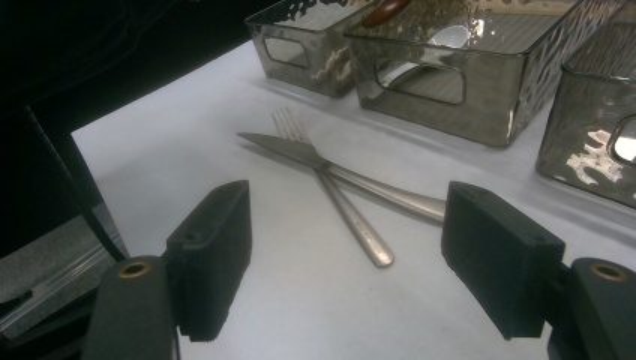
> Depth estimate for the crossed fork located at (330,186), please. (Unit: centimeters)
About 26.0 cm.
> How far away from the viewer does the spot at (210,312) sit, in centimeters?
About 7.0 cm.
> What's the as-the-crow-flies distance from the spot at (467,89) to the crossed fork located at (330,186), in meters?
About 0.123 m.
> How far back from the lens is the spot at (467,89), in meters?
About 0.233 m.
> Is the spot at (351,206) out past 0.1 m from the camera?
Yep.
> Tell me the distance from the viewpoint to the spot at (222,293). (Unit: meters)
About 0.075 m.
